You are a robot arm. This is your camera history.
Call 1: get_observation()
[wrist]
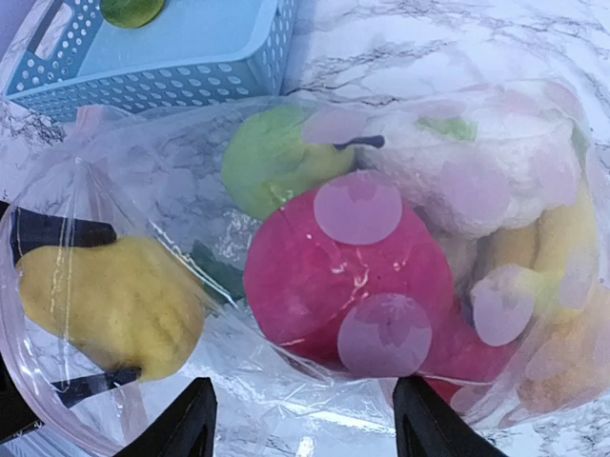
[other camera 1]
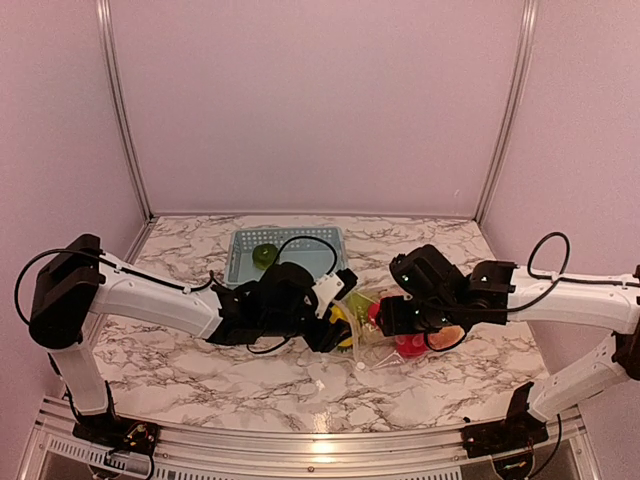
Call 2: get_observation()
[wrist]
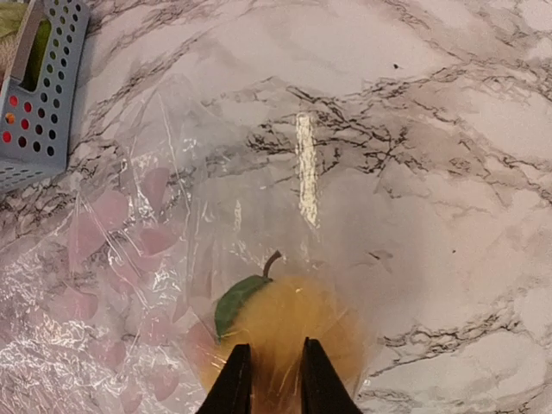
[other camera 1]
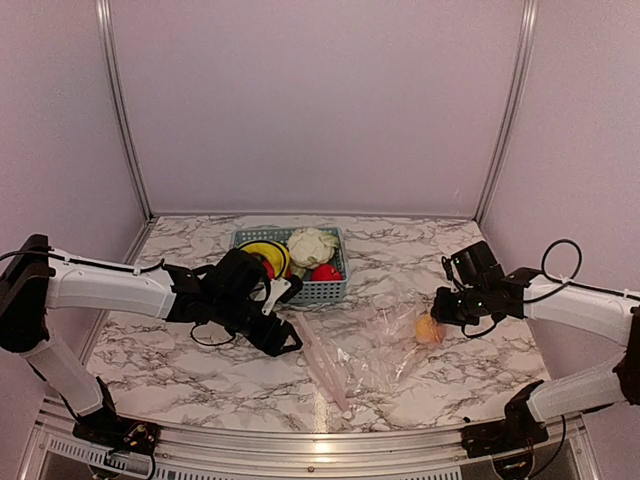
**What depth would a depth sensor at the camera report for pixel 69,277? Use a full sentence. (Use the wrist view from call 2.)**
The camera is separated from pixel 69,277 by 0.209 m.

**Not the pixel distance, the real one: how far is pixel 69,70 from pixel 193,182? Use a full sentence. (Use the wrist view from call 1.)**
Measured point to point, pixel 69,70 and pixel 193,182 are 0.245 m apart.

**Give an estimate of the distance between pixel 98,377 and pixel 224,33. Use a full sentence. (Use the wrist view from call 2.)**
As the crow flies, pixel 98,377 to pixel 224,33 is 0.297 m.

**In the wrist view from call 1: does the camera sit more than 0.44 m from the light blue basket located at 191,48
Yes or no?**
No.

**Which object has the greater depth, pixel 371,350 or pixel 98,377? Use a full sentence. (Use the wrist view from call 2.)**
Of the pair pixel 371,350 and pixel 98,377, the one farther out is pixel 98,377.

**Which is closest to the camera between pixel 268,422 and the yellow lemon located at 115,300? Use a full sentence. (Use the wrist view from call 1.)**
Of pixel 268,422 and the yellow lemon located at 115,300, the shallower in depth is the yellow lemon located at 115,300.

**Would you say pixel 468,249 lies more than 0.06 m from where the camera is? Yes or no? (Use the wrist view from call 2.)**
Yes.

